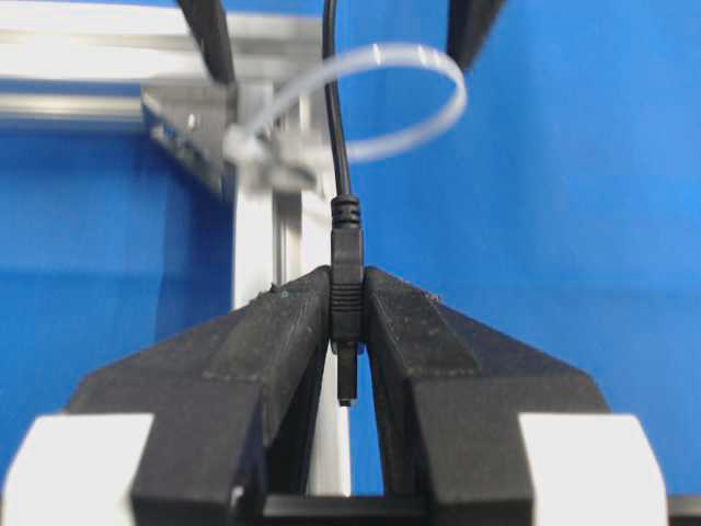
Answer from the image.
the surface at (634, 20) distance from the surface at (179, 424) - 29 cm
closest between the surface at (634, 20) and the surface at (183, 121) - the surface at (183, 121)
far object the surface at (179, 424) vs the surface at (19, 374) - the surface at (19, 374)
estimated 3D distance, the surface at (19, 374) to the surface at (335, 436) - 9 cm
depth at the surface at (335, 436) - 17 cm
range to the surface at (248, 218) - 19 cm
